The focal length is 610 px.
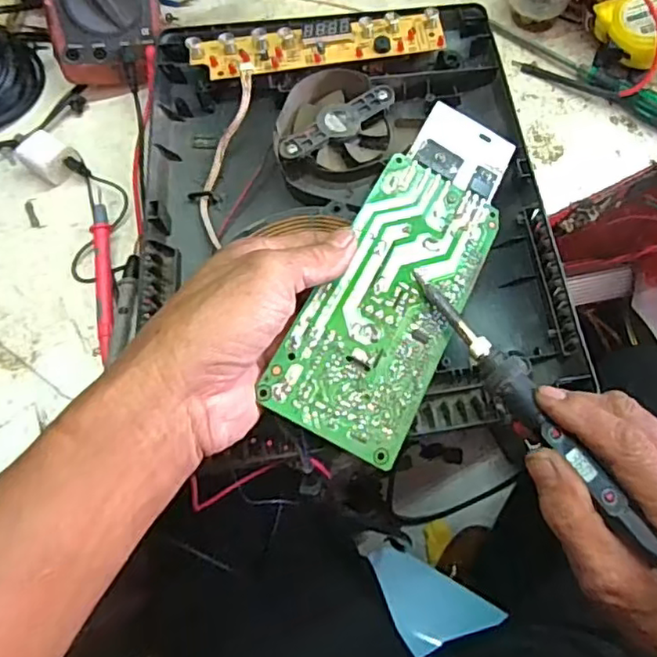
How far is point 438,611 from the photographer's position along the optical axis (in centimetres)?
64.8

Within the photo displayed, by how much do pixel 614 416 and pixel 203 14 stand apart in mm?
491

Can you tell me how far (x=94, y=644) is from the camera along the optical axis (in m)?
0.777

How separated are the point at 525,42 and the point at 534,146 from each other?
11.5cm

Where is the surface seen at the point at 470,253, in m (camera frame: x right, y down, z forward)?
(0.089, -0.048, 0.369)

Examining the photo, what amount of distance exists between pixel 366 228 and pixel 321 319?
6.0cm

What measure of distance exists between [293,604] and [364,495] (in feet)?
1.320

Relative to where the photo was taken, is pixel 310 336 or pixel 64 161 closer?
pixel 310 336

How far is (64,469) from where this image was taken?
0.925 ft

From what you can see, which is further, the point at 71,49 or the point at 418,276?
the point at 71,49

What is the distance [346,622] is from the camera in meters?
0.609

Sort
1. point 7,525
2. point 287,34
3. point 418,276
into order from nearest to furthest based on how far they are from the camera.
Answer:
point 7,525
point 418,276
point 287,34

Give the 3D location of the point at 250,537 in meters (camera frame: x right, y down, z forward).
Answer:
(-0.061, 0.179, 0.633)

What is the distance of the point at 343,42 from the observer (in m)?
0.460

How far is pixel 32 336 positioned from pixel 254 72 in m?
0.240

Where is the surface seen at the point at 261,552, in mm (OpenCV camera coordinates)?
(-52, 193, 637)

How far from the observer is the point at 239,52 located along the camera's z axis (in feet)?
1.543

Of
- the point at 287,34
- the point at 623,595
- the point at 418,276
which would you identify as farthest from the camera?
the point at 287,34

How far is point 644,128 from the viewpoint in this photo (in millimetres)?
457

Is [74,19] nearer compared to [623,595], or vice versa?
[623,595]

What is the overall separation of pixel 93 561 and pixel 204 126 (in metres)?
0.314

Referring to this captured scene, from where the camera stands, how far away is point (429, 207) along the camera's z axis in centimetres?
37.1

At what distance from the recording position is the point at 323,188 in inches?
18.19
